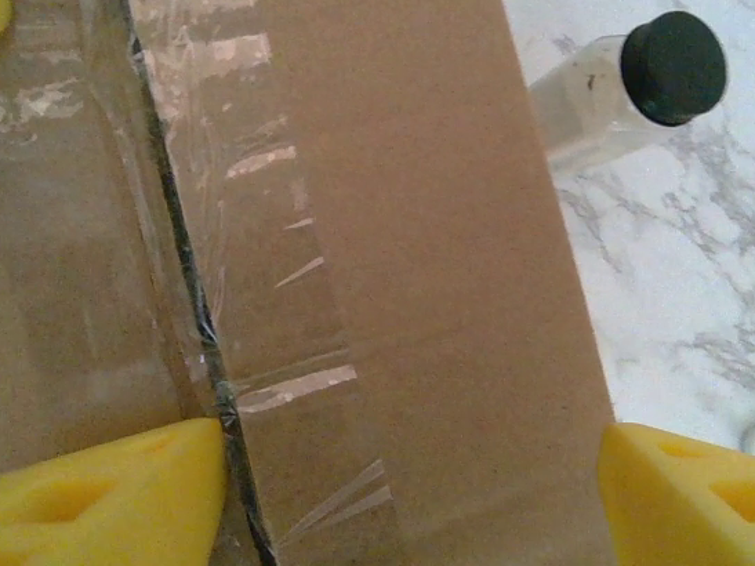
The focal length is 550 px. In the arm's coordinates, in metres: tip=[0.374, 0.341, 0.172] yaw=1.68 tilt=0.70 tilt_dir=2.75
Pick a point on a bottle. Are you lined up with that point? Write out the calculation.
Bottle: at (617, 100)
Going straight down, the gripper lands at: (413, 448)
Offset right in the picture ~ 0.115 m
Offset up in the picture ~ 0.110 m
Picture right, in the arm's axes = (cos(yaw), sin(yaw)) = (cos(1.68), sin(1.68)) = (-0.109, 0.994)
Picture up, in the arm's axes = (-sin(yaw), cos(yaw)) = (-0.994, -0.109)
Move = offset right * picture right + offset up * picture up = 0.115 * (-0.109, 0.994) + 0.110 * (-0.994, -0.109) = (-0.122, 0.102) m
Target = tip + move = (0.374, 0.341) + (-0.122, 0.102) = (0.252, 0.443) m
Distance to move = sqrt((-0.122)**2 + 0.102**2) = 0.159 m
Lined up (within 0.02 m)? 0.159 >= 0.02, so no
